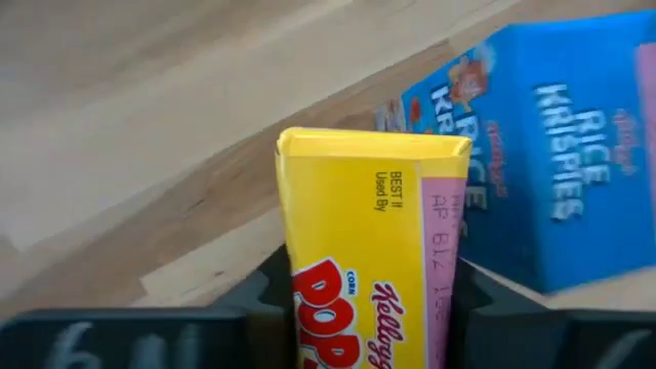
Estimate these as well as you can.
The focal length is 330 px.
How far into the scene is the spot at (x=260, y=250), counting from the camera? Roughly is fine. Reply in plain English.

The depth is 20 cm.

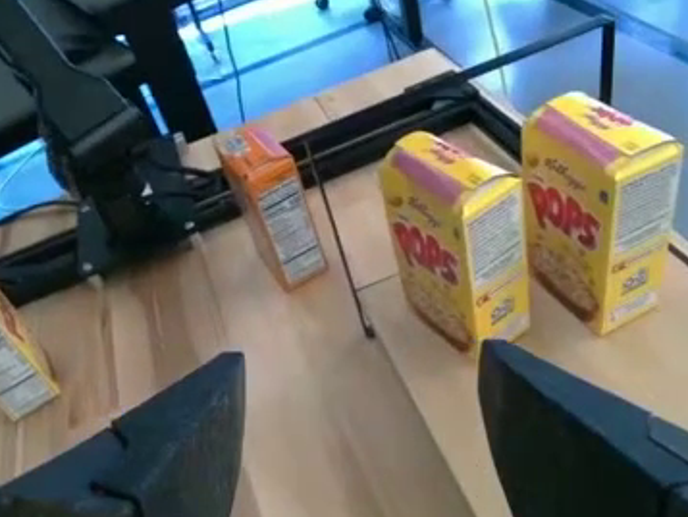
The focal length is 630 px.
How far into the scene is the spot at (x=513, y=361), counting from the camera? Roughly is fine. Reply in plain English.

The depth is 10 cm.

